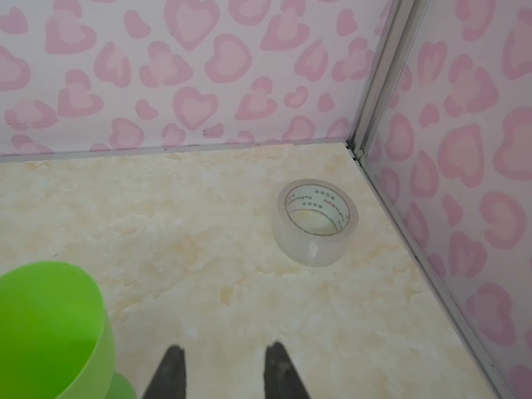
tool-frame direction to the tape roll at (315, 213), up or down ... down
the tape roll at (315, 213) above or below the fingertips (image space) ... above
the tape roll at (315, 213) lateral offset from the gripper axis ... right 5.2 inches
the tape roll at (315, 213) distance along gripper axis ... 13.1 inches
